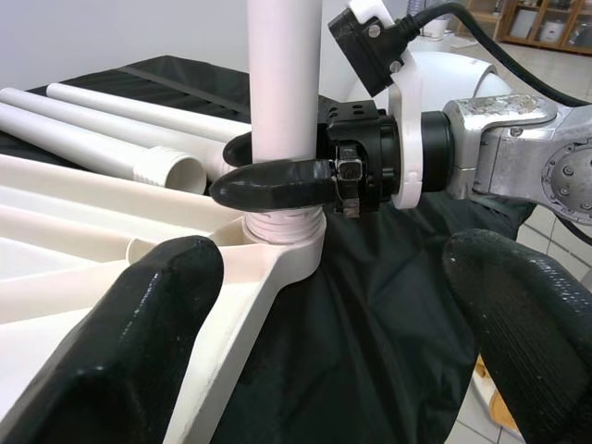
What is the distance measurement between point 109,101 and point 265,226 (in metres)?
0.301

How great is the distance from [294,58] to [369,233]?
18.2cm

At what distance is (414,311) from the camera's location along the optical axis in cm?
27.1

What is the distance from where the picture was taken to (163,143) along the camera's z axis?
363 millimetres

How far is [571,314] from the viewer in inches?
2.43

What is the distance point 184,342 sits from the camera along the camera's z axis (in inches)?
2.91

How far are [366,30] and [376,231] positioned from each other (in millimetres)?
189

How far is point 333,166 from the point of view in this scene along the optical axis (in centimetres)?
21.1

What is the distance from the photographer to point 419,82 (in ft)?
0.640

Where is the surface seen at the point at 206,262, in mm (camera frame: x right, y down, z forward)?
(-22, 10, 92)

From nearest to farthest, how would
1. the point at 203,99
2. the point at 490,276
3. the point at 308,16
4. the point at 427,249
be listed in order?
the point at 490,276, the point at 308,16, the point at 427,249, the point at 203,99

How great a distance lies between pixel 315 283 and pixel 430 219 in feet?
0.450

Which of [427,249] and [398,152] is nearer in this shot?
[398,152]

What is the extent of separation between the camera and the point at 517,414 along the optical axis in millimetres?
72

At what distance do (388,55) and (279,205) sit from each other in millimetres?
95

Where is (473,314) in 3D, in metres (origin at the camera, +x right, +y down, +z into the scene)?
(0.041, 0.022, 0.088)

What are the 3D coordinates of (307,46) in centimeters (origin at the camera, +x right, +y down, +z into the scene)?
(0.4, -8.8, 19.0)

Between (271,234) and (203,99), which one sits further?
(203,99)

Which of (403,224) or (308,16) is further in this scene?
(403,224)

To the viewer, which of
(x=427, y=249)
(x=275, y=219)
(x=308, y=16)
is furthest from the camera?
(x=427, y=249)

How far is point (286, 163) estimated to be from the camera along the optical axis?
0.683ft

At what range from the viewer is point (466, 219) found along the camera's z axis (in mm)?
352

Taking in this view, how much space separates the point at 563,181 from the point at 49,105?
47.8 cm
